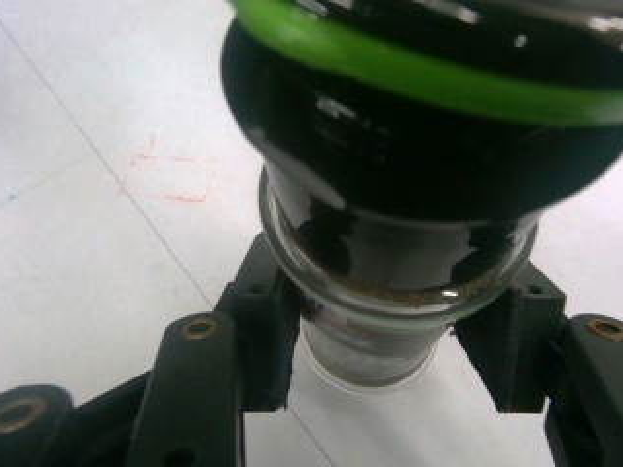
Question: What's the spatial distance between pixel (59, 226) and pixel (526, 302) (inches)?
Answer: About 7.7 in, straight-line.

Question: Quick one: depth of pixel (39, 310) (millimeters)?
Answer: I'd estimate 175 mm.

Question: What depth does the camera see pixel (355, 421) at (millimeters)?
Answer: Depth: 142 mm.

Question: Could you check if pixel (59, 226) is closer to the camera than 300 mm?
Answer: Yes

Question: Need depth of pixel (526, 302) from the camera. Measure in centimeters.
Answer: It's roughly 6.6 cm from the lens.

